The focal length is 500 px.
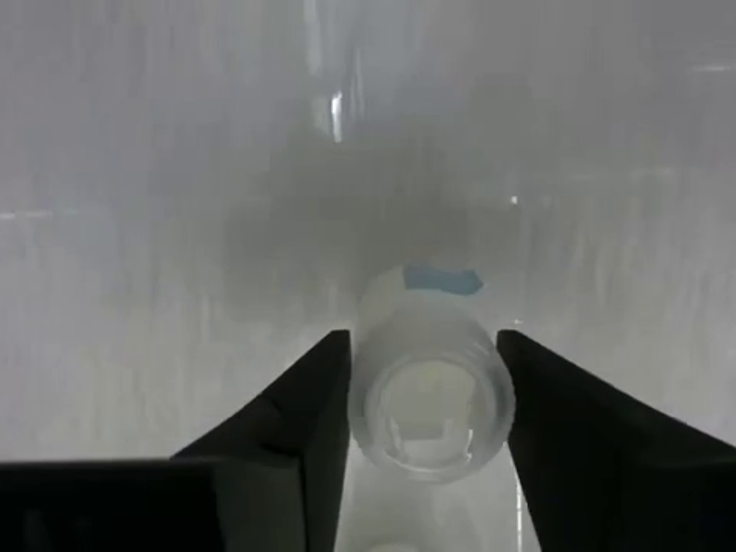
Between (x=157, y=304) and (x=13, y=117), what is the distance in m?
0.065

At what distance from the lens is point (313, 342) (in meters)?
0.152

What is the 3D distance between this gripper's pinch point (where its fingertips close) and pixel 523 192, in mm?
61

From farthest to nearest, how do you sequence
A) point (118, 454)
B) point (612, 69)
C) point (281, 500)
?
point (118, 454), point (612, 69), point (281, 500)

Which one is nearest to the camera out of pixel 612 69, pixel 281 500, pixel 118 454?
pixel 281 500

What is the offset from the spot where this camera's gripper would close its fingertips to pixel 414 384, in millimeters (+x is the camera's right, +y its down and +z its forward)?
(-7, 1, -20)

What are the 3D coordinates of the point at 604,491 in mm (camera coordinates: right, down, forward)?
(32, 29, 65)

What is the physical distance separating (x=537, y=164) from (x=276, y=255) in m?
0.079

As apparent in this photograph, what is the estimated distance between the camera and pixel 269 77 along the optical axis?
0.453ft

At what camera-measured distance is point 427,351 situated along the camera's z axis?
8.8cm

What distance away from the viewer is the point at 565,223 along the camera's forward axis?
14.2cm

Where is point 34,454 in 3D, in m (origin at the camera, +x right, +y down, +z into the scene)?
(-0.107, 0.057, 0.164)

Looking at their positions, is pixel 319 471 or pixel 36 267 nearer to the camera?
pixel 319 471

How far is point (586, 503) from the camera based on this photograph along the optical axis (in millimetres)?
70

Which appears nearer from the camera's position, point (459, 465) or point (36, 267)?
point (459, 465)

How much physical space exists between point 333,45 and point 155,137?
5.6 cm

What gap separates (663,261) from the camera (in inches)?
5.63

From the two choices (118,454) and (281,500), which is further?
(118,454)

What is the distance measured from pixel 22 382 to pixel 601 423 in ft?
0.551

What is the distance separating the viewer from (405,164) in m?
0.141

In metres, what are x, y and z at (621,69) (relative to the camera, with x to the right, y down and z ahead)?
(0.070, -0.057, 0.134)

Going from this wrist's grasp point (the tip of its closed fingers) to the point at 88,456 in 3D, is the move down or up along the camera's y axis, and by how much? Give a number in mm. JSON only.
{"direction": "down", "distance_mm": 40}

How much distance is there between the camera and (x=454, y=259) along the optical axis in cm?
14.5

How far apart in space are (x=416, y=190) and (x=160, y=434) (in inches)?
4.35

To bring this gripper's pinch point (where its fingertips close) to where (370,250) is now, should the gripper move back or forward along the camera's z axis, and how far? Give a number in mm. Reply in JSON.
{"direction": "forward", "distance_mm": 37}

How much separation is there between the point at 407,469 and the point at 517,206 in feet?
0.274

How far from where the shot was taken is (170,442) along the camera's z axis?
16.1 centimetres
